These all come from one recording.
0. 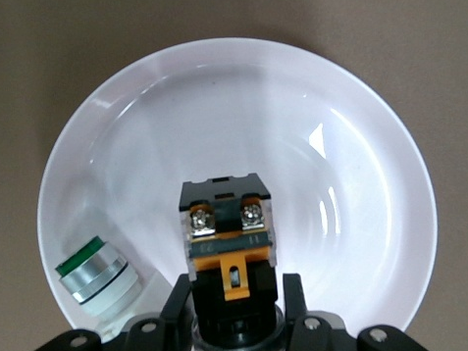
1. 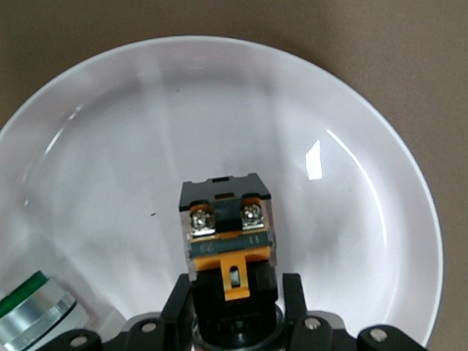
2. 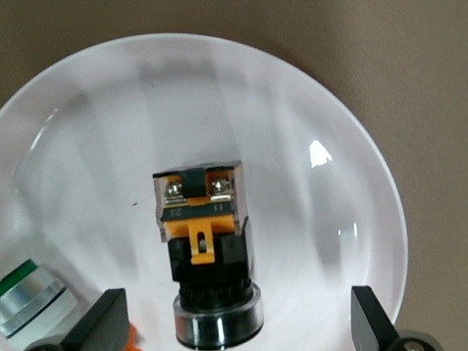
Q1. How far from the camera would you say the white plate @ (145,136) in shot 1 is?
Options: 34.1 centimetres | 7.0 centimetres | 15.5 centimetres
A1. 15.5 centimetres

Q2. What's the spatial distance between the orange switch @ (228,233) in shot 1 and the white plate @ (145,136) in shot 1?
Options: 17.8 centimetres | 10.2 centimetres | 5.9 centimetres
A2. 5.9 centimetres

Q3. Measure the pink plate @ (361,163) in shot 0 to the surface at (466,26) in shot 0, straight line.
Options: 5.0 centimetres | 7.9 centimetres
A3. 7.9 centimetres

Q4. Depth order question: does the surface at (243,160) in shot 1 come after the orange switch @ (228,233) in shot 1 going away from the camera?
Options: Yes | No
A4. Yes

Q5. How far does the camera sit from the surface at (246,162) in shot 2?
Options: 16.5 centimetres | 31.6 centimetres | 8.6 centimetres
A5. 16.5 centimetres

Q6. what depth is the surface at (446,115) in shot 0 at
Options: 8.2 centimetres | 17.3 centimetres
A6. 17.3 centimetres

